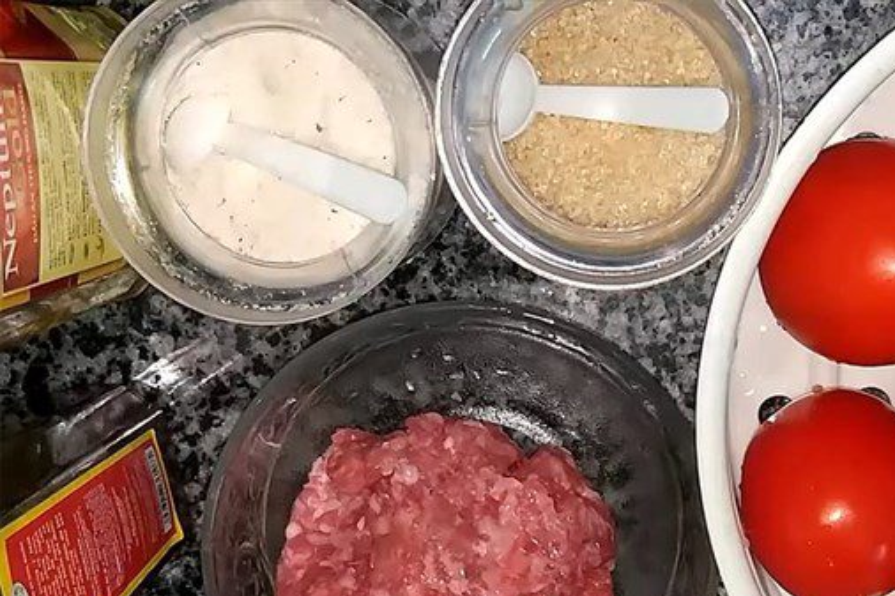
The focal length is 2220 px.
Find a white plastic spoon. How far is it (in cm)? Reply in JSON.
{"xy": [280, 160], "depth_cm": 56.9}
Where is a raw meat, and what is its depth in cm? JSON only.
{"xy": [439, 566], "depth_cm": 60.0}
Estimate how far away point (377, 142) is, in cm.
58.2
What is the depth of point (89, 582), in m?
0.58
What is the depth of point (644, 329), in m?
0.65
